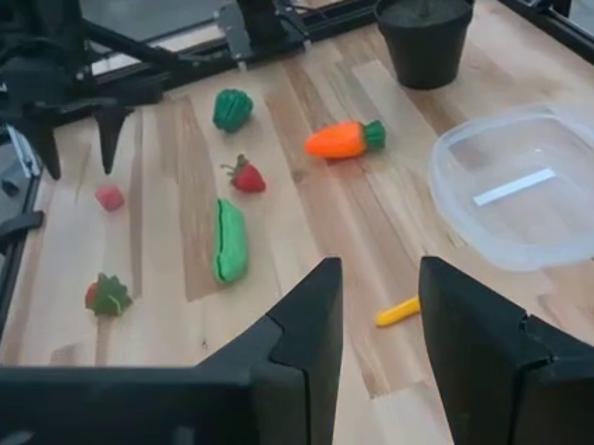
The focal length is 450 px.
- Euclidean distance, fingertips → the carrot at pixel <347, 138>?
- 0.404m
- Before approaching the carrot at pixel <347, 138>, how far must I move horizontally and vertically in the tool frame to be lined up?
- Left: 0.001m, then down: 0.061m
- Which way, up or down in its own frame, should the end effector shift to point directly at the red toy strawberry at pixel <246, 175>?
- Down
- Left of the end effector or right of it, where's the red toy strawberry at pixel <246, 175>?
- Left
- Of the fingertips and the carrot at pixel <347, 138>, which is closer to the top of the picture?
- The carrot at pixel <347, 138>
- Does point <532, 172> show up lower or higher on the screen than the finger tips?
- Higher
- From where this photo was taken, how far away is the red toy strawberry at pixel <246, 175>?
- 0.503m
